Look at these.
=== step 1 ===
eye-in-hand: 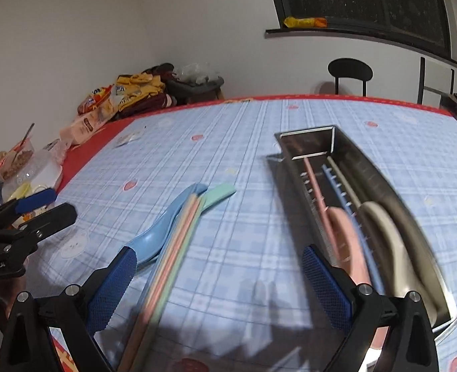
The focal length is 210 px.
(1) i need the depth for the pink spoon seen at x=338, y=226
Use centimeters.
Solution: 16.7 cm
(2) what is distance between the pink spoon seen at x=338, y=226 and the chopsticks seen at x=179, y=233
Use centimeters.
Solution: 15.4 cm
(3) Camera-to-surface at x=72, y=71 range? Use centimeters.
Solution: 61.5 cm
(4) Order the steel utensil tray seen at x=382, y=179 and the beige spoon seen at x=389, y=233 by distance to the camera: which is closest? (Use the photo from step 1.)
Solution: The beige spoon
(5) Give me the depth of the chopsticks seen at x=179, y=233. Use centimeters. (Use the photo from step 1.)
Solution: 19.5 cm
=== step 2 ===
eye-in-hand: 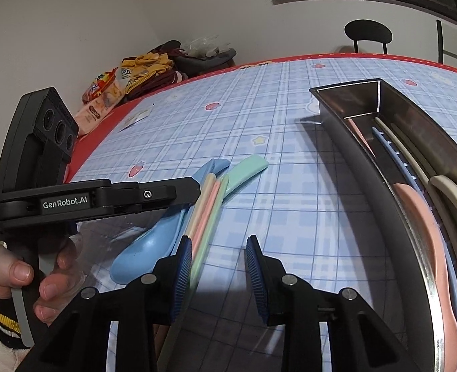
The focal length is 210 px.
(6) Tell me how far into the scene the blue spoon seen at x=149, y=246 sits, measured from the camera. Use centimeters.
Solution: 13.4 cm
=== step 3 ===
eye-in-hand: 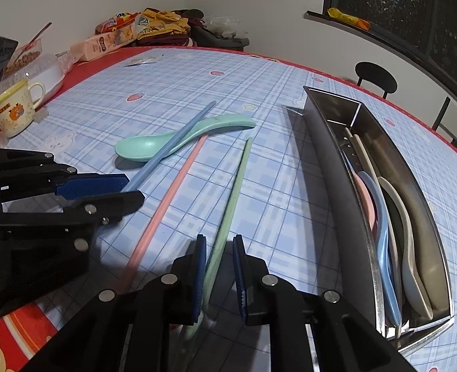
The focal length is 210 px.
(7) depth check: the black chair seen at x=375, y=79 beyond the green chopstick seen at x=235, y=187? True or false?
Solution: True
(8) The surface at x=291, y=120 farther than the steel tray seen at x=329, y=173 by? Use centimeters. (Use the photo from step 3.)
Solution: 8.1 cm
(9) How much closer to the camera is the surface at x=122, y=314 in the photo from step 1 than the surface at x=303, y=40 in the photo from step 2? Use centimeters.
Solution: 71.8 cm
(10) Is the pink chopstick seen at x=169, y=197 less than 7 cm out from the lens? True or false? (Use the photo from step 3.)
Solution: False
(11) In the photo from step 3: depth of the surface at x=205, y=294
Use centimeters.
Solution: 11.0 cm
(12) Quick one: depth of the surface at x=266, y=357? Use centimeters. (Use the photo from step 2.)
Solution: 8.5 cm
